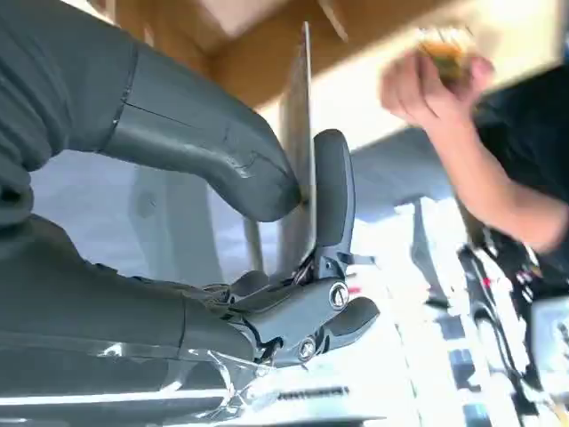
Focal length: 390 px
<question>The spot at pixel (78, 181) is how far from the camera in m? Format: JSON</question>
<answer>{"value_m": 2.09}</answer>
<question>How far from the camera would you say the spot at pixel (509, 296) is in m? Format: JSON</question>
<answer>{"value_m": 1.60}</answer>
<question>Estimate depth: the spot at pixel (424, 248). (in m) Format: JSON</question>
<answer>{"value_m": 3.25}</answer>
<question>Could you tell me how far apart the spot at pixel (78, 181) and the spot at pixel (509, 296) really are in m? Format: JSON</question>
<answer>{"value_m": 2.19}</answer>
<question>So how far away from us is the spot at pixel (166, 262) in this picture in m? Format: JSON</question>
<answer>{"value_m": 1.19}</answer>
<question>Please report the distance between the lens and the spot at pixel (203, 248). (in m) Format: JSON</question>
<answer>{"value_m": 1.29}</answer>
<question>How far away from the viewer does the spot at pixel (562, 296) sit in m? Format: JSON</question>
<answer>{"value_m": 1.43}</answer>
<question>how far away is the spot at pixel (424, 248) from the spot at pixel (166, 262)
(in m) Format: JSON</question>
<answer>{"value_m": 2.59}</answer>
